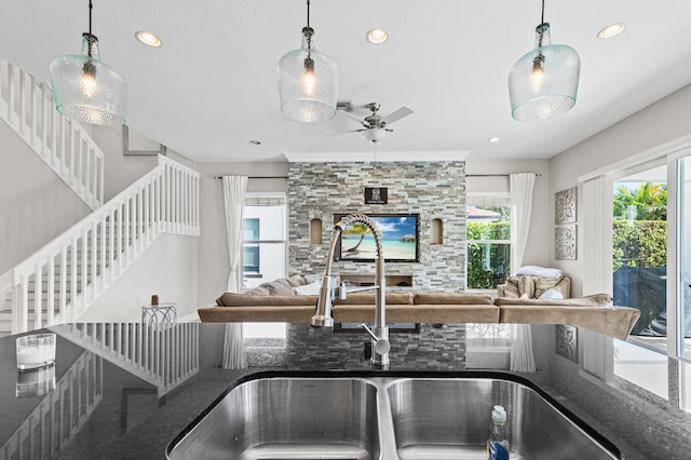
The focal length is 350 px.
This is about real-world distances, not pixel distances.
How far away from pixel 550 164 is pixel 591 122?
6.03 feet

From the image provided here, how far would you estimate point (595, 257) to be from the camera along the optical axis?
14.8ft

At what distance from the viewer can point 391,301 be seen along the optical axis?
9.14 ft

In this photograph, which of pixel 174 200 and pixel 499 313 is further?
pixel 174 200

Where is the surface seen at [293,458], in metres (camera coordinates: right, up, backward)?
(-0.13, -0.56, -0.87)

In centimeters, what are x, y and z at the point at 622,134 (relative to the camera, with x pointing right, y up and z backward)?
(319, 110, -404)

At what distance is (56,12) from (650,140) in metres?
5.16

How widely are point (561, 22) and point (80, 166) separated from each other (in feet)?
18.5

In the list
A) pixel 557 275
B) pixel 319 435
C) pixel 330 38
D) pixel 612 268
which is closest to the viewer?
pixel 319 435

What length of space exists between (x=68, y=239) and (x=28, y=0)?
7.00 feet

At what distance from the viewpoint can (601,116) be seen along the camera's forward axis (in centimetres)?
389

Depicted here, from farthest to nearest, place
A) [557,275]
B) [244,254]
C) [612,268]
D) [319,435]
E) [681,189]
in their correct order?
[244,254], [557,275], [612,268], [681,189], [319,435]

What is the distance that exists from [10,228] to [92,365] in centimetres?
461

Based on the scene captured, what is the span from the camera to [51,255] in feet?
10.5

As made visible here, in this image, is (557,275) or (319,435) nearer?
(319,435)

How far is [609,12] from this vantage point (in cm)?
218

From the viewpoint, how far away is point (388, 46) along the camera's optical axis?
2.56 metres

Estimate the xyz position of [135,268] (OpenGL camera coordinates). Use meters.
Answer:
(-2.75, -0.50, -4.60)

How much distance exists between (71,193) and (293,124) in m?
3.20

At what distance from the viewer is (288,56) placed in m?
1.30

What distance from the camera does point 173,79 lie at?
3066 millimetres

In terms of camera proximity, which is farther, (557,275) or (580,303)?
(557,275)

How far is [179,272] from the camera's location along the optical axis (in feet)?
18.4
